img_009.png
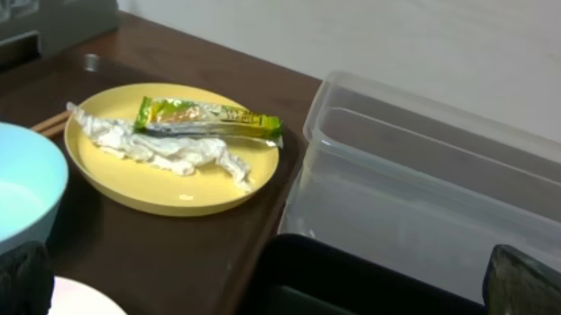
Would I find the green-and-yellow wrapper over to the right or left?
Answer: left
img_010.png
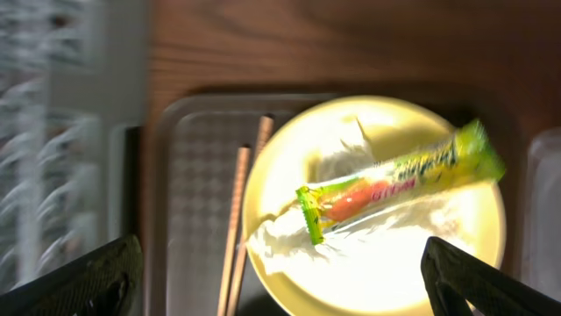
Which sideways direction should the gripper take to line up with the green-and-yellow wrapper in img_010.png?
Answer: right
